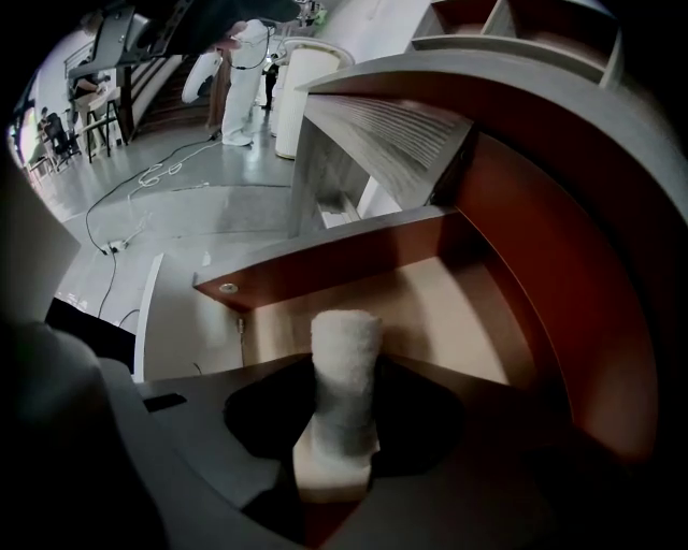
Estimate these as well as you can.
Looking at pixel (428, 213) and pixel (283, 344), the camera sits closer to pixel (428, 213).
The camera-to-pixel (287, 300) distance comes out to 13 centimeters.
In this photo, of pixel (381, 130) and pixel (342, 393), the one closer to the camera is pixel (342, 393).
